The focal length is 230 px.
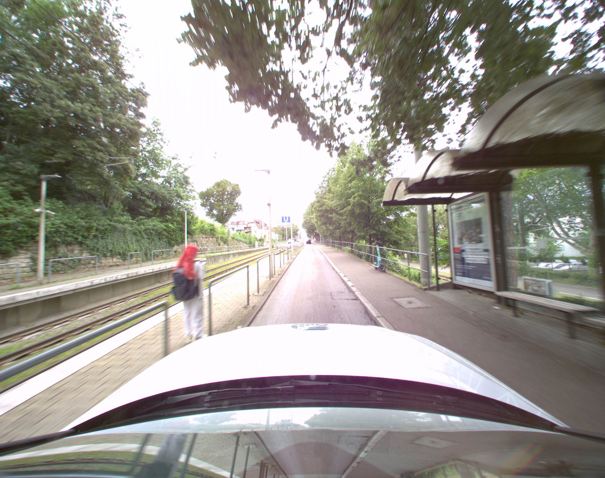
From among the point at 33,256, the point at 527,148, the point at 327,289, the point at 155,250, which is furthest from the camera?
the point at 155,250

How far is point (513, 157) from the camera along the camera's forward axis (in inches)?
113

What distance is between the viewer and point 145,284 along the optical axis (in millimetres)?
13254

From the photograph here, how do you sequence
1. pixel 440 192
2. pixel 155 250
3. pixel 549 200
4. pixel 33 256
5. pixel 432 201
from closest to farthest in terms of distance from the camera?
1. pixel 440 192
2. pixel 432 201
3. pixel 33 256
4. pixel 155 250
5. pixel 549 200

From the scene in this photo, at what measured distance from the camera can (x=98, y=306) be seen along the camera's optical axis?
883 centimetres

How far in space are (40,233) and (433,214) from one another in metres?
16.4

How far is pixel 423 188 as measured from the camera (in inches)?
175

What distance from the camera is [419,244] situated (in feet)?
25.9

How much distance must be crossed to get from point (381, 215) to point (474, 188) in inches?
389

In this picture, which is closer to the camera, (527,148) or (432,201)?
(527,148)

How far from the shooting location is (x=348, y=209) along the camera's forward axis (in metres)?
13.3

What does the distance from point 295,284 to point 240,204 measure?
45185 millimetres

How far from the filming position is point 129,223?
16266 millimetres

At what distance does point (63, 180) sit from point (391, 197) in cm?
1808

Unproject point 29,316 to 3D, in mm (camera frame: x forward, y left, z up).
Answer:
(7774, 9528, -2679)

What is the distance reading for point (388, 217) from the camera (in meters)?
16.4

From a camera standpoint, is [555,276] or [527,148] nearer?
[527,148]

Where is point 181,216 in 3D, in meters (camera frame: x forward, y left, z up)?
(23.25, 12.85, 2.10)

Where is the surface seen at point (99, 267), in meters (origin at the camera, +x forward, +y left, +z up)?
(13.55, 12.42, -1.76)

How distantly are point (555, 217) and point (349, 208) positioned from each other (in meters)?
28.7

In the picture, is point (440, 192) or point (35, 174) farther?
point (35, 174)

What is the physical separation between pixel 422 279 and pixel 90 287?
42.6ft

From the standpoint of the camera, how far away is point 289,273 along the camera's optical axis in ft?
33.0
